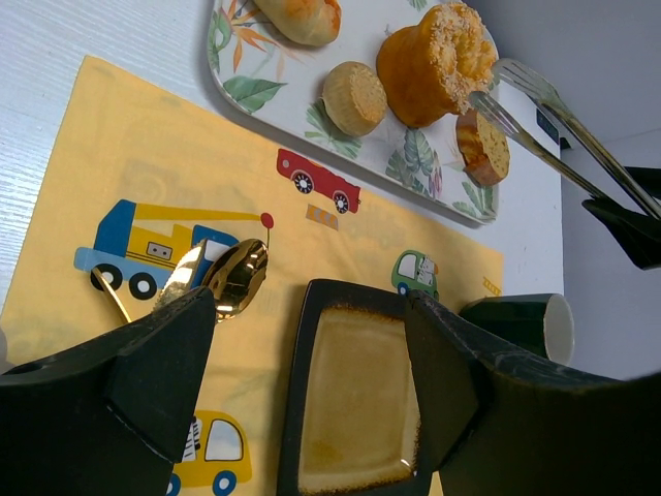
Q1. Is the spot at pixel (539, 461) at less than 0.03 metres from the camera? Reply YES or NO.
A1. NO

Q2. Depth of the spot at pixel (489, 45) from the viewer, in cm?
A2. approximately 44.3 centimetres

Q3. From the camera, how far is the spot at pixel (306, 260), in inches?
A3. approximately 14.2 inches

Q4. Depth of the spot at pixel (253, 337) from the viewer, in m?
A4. approximately 0.320 metres

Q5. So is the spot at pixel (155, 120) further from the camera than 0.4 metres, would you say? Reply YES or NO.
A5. NO

